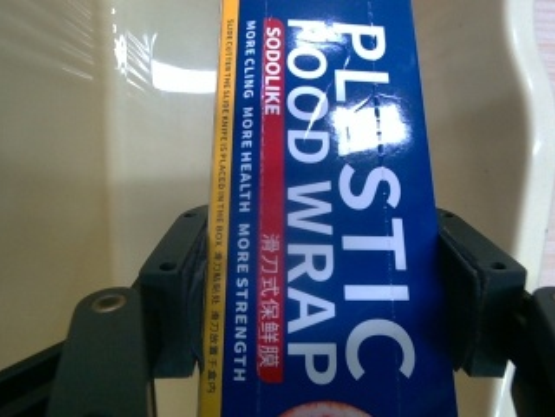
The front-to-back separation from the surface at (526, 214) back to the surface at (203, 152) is 133 millimetres.
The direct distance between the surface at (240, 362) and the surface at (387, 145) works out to 60 millimetres.
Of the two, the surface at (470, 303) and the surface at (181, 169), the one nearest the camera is the surface at (470, 303).
